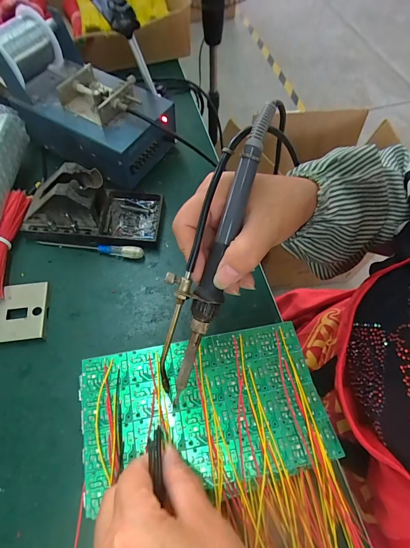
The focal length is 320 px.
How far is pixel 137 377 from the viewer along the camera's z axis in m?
0.24

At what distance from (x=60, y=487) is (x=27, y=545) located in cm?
4.2

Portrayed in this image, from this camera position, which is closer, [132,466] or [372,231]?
[132,466]

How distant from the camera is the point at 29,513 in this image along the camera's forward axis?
259 mm

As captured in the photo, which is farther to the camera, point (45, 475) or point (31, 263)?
point (31, 263)

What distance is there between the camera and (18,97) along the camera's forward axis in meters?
0.40

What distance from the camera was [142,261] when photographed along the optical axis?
14.93 inches

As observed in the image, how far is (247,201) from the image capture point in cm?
20.8

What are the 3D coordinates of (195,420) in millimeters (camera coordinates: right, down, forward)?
(-7, 107, 233)

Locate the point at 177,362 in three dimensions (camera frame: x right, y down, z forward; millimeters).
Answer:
(-22, 70, 252)

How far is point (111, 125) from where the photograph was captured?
15.37 inches

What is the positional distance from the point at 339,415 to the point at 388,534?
0.10 meters

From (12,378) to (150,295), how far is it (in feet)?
0.51

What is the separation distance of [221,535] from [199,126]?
0.52 m

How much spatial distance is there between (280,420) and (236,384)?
0.133 feet

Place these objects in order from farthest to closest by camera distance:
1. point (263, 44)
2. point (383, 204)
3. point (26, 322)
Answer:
point (263, 44), point (26, 322), point (383, 204)

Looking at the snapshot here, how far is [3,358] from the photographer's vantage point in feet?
1.03

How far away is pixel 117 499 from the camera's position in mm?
160

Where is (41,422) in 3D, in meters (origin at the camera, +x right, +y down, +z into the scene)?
(-0.151, 0.137, 0.292)

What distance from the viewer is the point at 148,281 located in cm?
36.3

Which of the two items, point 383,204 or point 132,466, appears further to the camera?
point 383,204

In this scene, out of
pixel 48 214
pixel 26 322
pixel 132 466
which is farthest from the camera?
pixel 48 214

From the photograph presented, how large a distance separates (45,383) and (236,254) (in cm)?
23.9
